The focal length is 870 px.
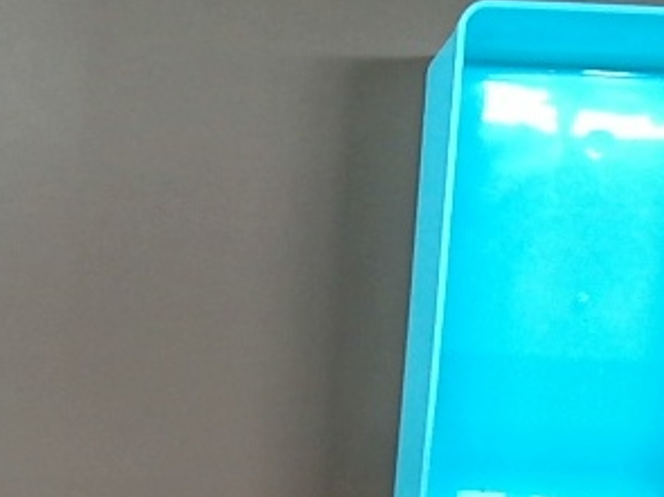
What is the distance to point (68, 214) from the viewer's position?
0.550 metres

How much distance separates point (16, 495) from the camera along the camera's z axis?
55.0 centimetres

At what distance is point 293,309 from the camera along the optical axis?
0.574 metres

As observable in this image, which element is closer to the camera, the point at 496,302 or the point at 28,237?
the point at 28,237

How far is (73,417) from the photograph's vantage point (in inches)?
21.82

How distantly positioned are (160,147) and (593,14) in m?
0.256

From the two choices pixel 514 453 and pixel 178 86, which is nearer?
pixel 178 86

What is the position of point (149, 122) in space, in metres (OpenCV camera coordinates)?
(-0.117, -0.080, 0.556)

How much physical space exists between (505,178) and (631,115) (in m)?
0.088

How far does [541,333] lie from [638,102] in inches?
6.21

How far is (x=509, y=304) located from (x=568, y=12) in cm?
19.3

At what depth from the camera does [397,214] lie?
58.1cm

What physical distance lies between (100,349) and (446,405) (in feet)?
0.765

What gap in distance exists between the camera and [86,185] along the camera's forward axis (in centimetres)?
55.2

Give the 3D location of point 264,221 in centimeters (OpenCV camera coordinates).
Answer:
(-4.5, -1.7, 56.9)

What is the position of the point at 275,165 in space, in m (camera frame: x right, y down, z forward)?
(-0.037, -0.052, 0.569)

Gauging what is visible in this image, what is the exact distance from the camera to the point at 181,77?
558 mm

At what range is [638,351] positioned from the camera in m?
0.608

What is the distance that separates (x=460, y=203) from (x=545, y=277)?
7.5 centimetres

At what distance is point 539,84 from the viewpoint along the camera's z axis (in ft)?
1.941
